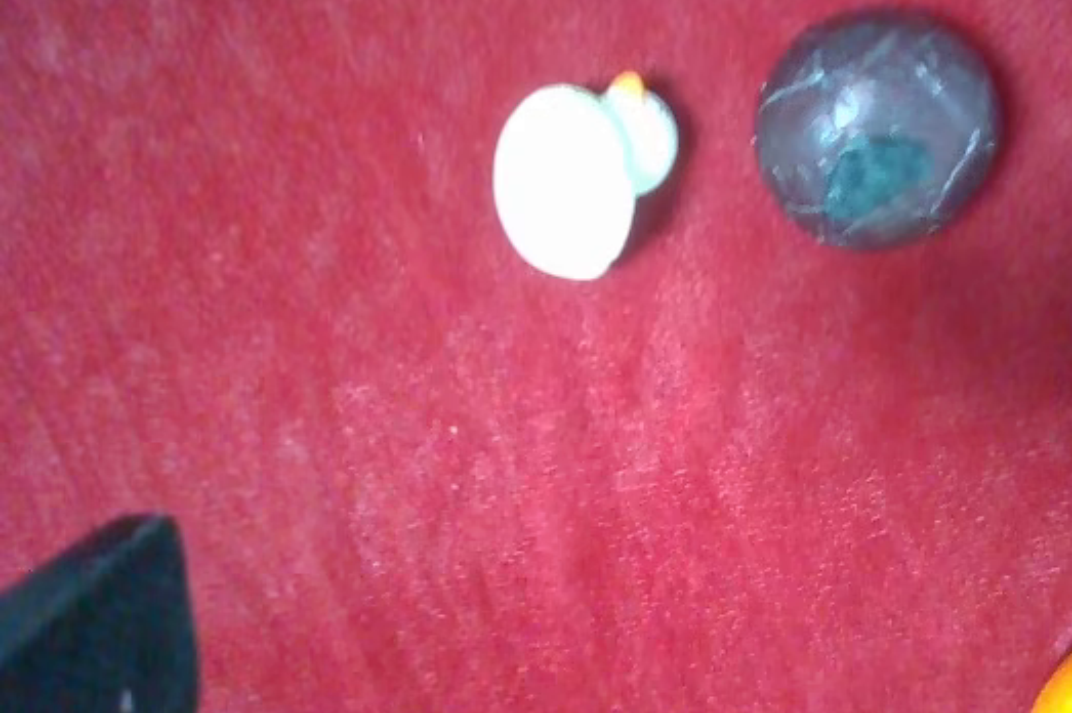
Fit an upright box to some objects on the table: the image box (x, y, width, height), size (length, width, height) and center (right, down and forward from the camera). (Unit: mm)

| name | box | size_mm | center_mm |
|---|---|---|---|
| white rubber duck | [494, 72, 184, 209] | [53, 40, 34] | [11, -49, 320] |

